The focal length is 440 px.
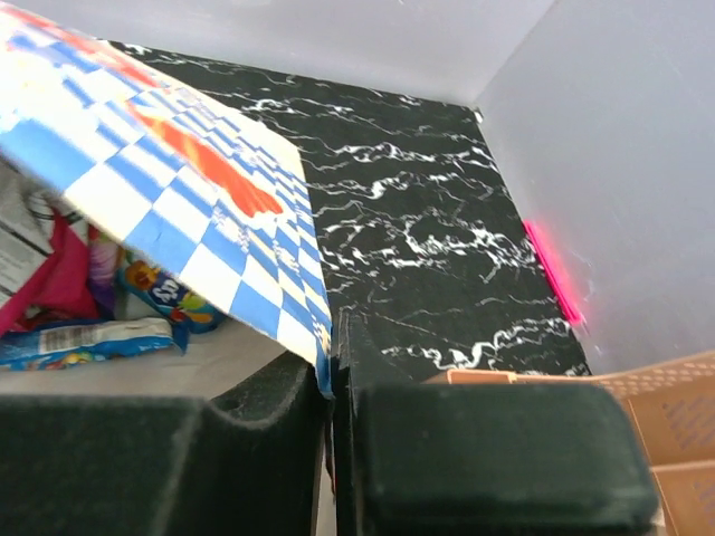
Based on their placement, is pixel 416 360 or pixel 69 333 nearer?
pixel 69 333

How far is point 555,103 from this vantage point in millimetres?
604

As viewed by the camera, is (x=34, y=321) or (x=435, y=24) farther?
(x=435, y=24)

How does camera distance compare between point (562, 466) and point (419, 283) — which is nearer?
point (562, 466)

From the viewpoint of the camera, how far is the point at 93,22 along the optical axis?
450 mm

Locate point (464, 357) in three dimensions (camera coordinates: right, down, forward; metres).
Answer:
(0.112, 0.091, 0.465)

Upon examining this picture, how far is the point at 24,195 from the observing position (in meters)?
0.24

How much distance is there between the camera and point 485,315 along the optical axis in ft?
1.67

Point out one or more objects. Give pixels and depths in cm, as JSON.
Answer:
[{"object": "pink packet", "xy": [56, 278], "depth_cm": 26.1}]

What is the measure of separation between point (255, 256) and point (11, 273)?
0.20 meters

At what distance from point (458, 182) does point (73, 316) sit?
478mm

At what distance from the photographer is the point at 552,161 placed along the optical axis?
60.9 centimetres

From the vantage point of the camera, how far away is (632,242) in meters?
0.52

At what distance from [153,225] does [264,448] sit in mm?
55

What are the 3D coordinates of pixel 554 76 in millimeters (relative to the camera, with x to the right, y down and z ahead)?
(272, -271, 603)

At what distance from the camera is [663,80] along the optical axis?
492mm

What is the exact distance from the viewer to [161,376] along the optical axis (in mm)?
325

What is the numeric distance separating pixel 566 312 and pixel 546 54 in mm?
361
